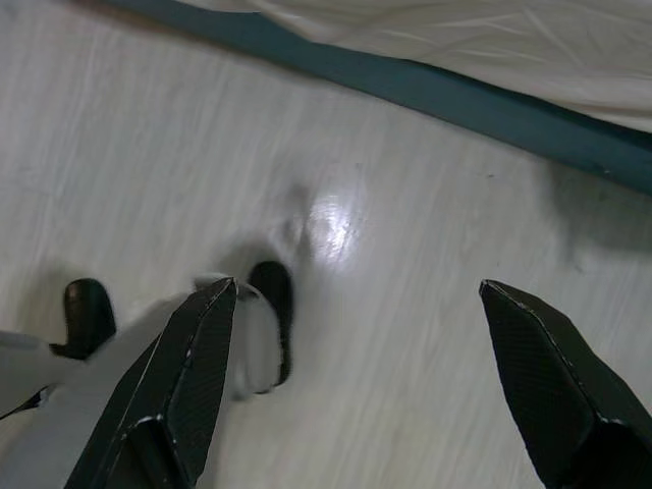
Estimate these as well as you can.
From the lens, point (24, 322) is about 0.61 m away.
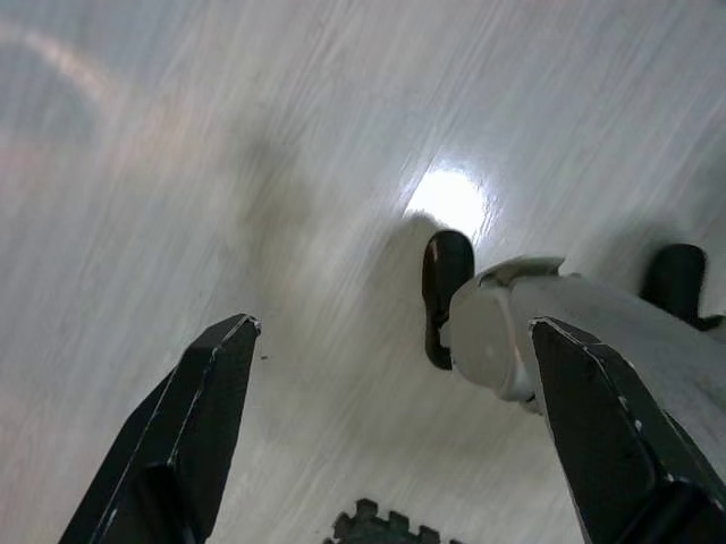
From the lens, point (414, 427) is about 0.64 m away.
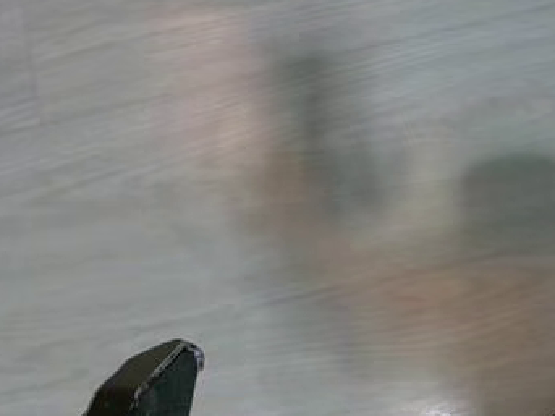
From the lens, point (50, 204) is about 0.56 m away.
